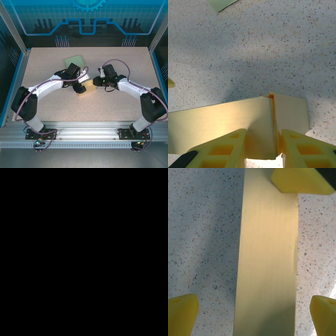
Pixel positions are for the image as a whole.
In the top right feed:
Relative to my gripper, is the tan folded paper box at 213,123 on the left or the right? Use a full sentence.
Relative to the gripper, the tan folded paper box at 213,123 is on the left.

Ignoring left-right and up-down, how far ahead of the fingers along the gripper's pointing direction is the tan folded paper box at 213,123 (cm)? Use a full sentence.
In the gripper's forward direction, the gap from the tips to the tan folded paper box at 213,123 measures 1.6 centimeters.

